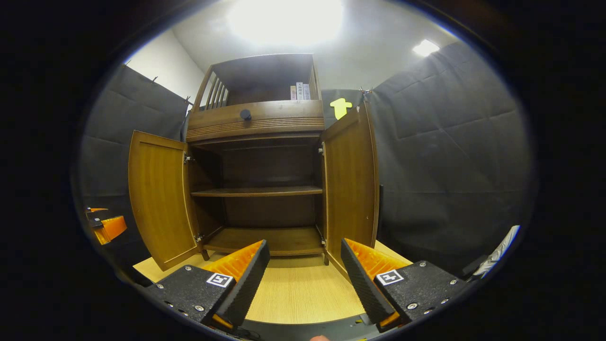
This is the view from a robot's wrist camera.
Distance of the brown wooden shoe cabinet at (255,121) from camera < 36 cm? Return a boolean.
False
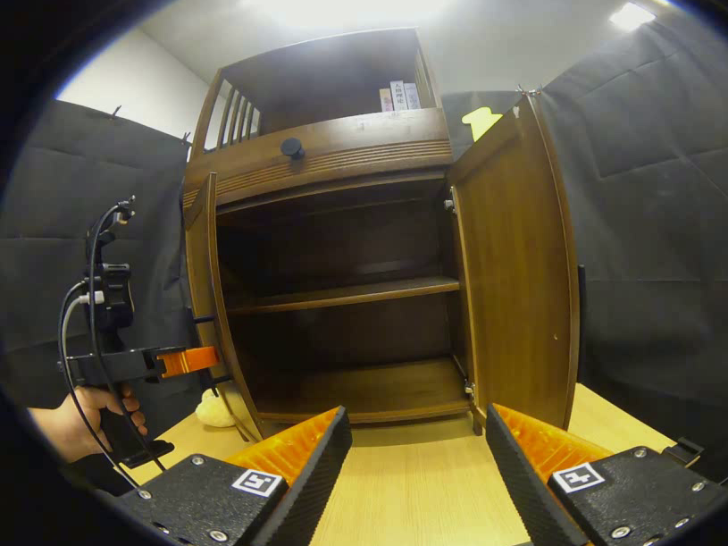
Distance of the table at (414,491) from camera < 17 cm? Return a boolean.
False
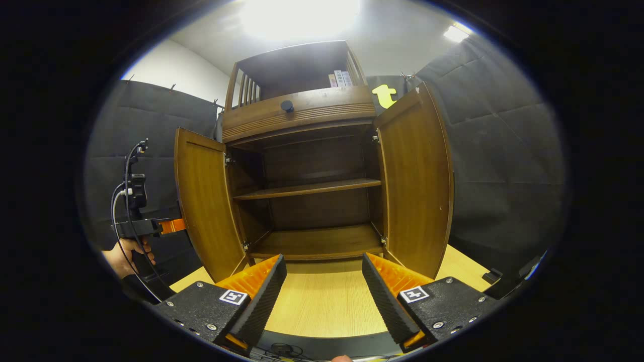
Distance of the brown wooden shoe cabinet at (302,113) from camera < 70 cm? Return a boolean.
True
